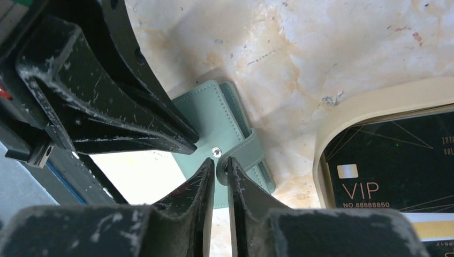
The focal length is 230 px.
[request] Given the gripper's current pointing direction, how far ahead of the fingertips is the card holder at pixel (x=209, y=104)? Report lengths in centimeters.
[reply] 4.4 cm
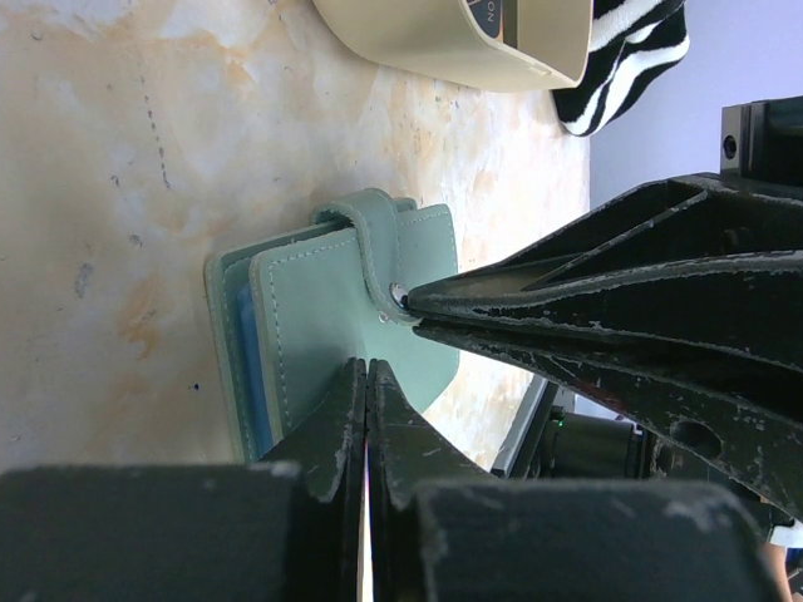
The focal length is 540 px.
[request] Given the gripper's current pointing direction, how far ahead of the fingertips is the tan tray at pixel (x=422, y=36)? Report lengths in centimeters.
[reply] 5.9 cm
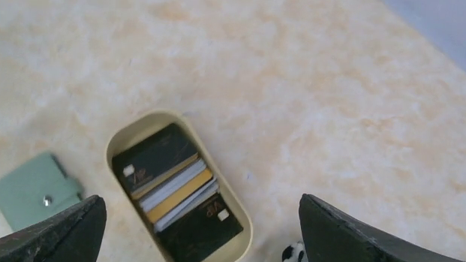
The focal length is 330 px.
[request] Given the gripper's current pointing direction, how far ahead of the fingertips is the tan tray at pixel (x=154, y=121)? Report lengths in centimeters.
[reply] 19.7 cm
